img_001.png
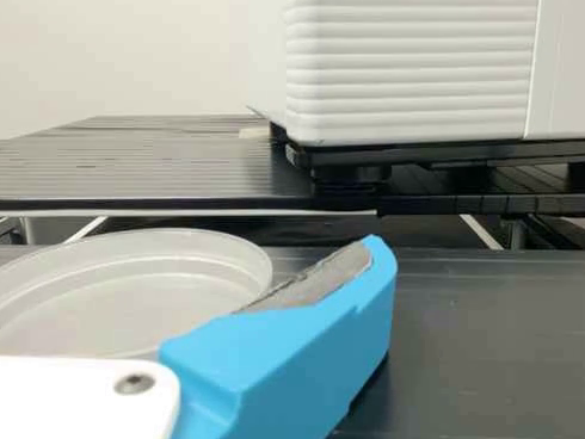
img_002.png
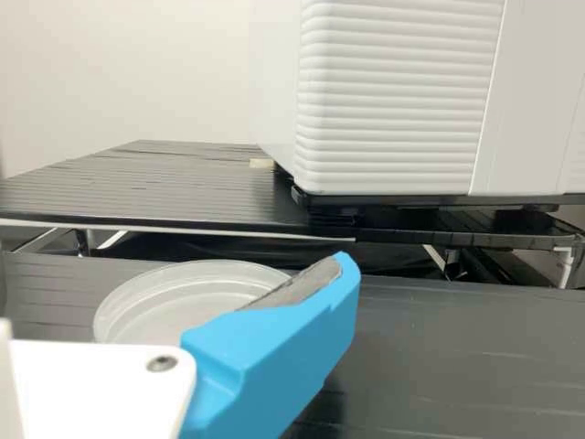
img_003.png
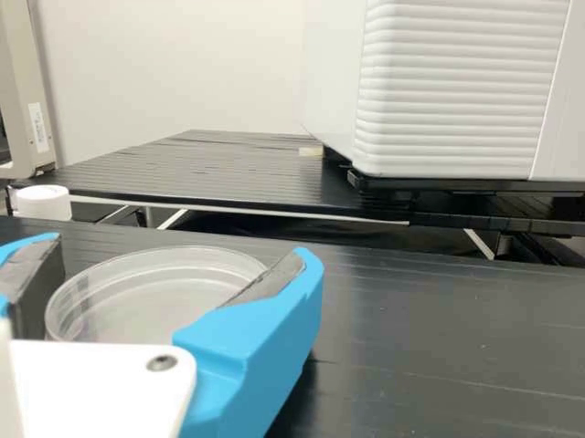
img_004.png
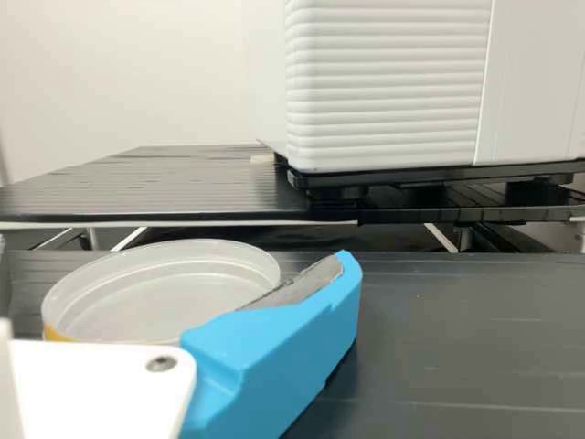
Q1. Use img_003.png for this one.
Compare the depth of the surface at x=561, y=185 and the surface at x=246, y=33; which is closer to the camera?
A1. the surface at x=561, y=185

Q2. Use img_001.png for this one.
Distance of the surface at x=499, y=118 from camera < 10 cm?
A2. no

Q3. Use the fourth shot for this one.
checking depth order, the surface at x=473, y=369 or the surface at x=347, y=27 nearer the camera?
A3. the surface at x=473, y=369

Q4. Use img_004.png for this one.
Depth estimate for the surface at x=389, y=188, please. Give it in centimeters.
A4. around 38.6 cm

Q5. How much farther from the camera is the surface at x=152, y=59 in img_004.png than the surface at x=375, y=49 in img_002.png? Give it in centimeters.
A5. 62.2 cm

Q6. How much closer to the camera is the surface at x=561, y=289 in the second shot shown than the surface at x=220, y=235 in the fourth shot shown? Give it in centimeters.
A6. 11.4 cm

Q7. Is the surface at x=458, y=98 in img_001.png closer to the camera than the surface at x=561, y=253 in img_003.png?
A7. yes

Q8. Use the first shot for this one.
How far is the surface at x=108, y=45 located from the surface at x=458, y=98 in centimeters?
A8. around 76.2 cm

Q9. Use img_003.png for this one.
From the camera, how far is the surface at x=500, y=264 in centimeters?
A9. around 25.8 cm

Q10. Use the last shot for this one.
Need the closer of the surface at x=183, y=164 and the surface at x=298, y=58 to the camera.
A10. the surface at x=298, y=58

